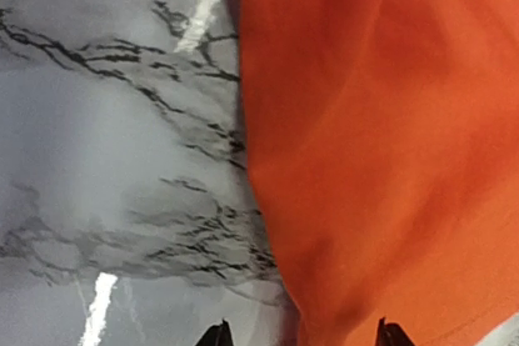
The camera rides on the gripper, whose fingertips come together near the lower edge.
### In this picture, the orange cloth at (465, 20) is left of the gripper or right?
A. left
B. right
B

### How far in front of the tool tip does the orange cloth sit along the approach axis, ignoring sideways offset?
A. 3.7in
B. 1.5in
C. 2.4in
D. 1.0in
B

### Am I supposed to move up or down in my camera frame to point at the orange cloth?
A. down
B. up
B

